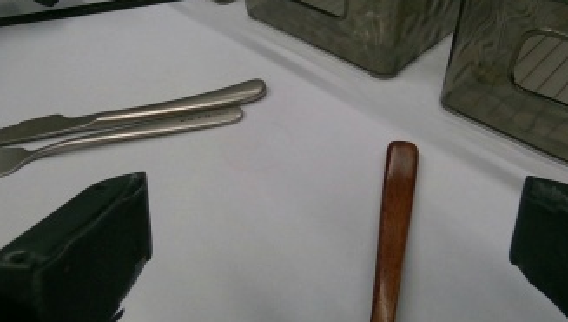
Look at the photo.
Q1. How much extra distance from the camera does the spot at pixel x=23, y=9 have compared with the wooden spoon near x=391, y=235 (cm)? A rough figure will do.
A1. 22 cm

Q2. Is the spot at pixel x=523, y=173 nearer the camera than the spot at pixel x=284, y=75, or is it the reverse?
A2. the spot at pixel x=523, y=173

Q3. I want the depth gap: how far behind the spot at pixel x=530, y=4 is the spot at pixel x=487, y=173 (cm)? A rough figure will do.
A3. 3 cm

